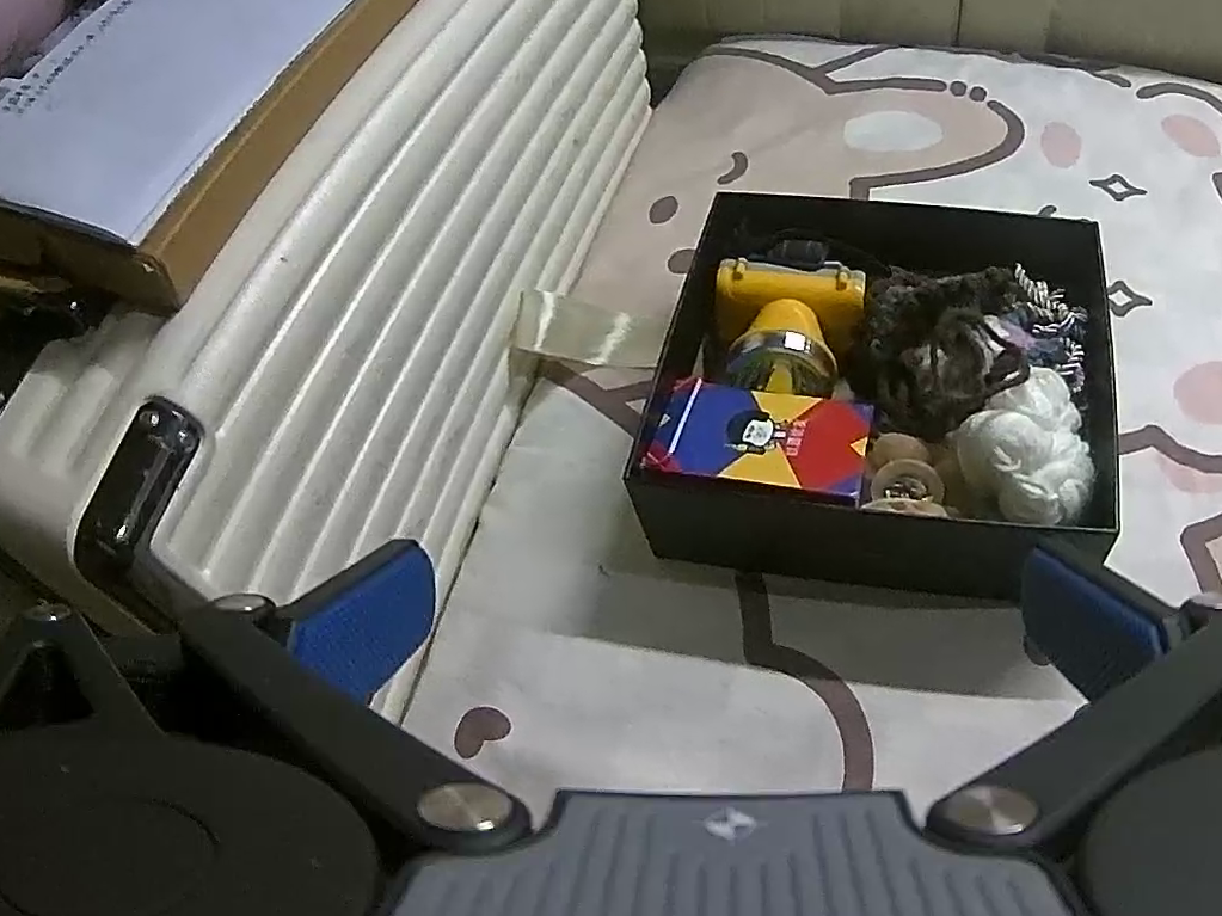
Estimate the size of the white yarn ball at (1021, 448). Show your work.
True size ≈ 5.7 cm
Edge pixels: (1001, 392), (1048, 525)
Size in pixels = √((1048 − 1001)² + (525 − 392)²) = 141 px
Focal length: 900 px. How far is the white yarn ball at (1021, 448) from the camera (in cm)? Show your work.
Distance from the camera = focal length × true size / size in pixels = 900 × 5.7 / 141 = 36.4 cm
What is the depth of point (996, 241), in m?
0.438
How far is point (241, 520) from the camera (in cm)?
26.4
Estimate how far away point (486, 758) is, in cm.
34.8
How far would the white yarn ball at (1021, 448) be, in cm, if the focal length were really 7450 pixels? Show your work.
Distance from the camera = focal length × true size / size in pixels = 7450 × 5.7 / 141 = 301.2 cm
